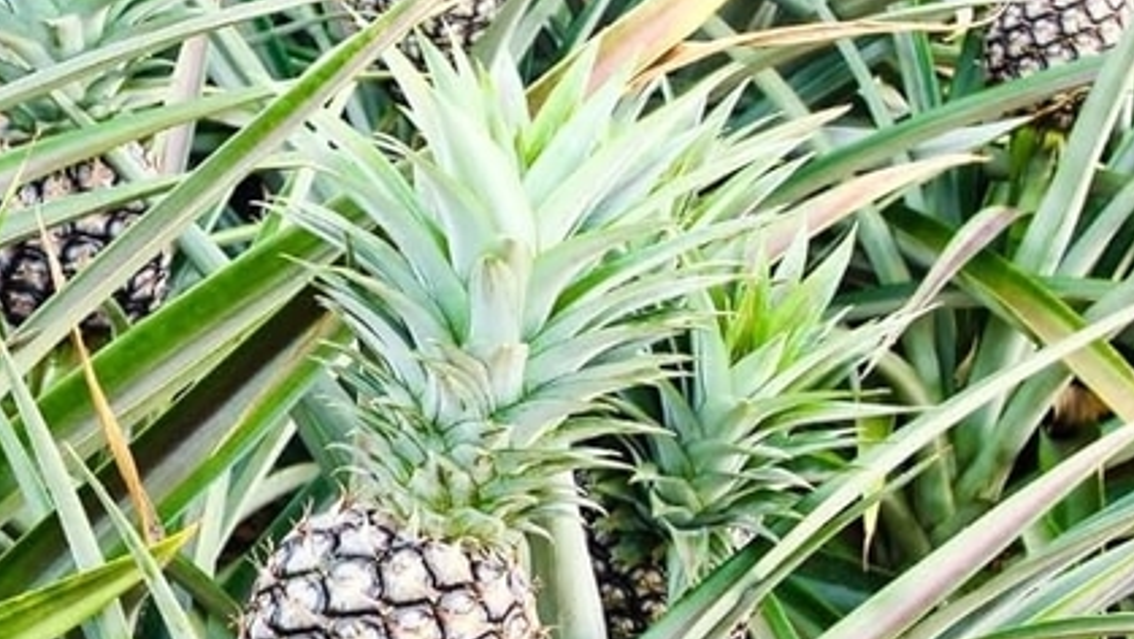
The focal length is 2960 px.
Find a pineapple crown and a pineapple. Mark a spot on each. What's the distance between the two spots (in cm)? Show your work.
Pineapple crown: pixel (504, 280), depth ≈ 113.3 cm
Pineapple: pixel (456, 437), depth ≈ 118.8 cm
Offset in the image plane ≈ 6.3 cm
Depth offset = 118.8 - 113.3 = 5.5 cm
Total distance = √(offset in the image plane² + depth offset²) = √(6.3² + 5.5²) = 8.4 cm
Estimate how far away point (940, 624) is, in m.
1.278
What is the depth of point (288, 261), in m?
1.301
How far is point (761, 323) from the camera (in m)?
1.273
